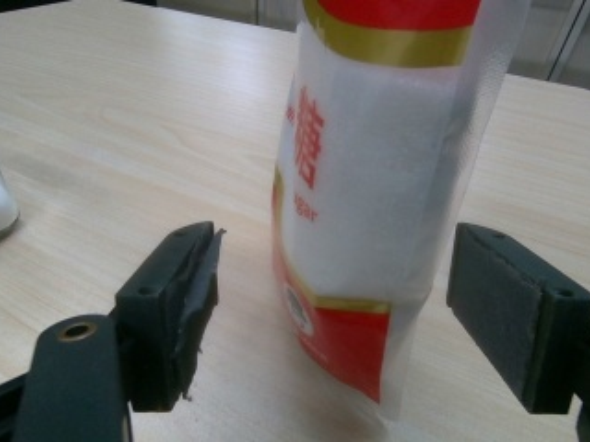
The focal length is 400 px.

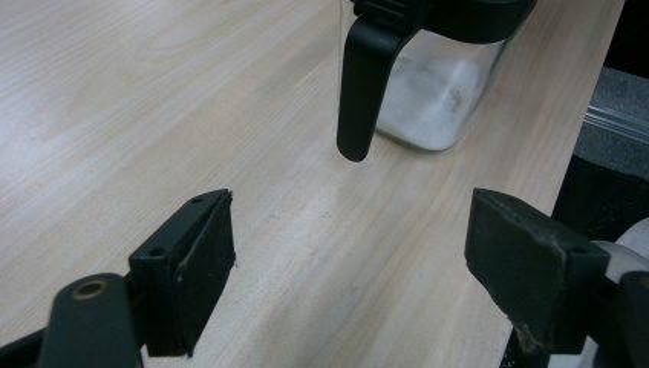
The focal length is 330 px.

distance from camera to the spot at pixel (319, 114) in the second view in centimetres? 19.3 centimetres
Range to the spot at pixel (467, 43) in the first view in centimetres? 6.8 centimetres
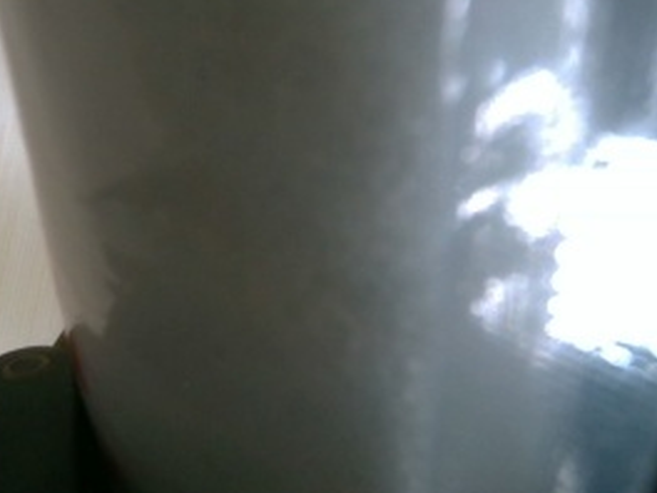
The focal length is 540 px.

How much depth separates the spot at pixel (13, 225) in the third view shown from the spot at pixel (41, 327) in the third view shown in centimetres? 7.9 centimetres
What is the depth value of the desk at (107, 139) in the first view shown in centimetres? 31.8 centimetres
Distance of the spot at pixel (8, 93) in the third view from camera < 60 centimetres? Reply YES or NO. YES
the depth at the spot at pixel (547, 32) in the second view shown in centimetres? 24.0 centimetres
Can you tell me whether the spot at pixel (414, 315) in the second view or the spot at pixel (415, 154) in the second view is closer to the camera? the spot at pixel (414, 315) in the second view
